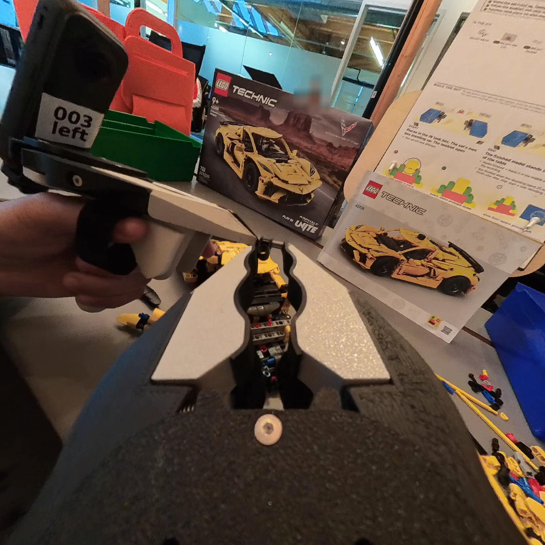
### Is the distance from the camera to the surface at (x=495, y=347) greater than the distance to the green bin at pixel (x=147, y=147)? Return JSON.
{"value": false}

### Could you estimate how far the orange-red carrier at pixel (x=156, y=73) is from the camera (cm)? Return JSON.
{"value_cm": 62.5}

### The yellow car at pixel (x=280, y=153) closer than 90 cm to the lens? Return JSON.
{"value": true}

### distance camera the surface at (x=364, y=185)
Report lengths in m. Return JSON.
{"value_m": 0.411}

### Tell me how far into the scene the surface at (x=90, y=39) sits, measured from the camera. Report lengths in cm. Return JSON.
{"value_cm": 13.8}

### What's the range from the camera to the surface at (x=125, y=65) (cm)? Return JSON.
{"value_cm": 16.1}

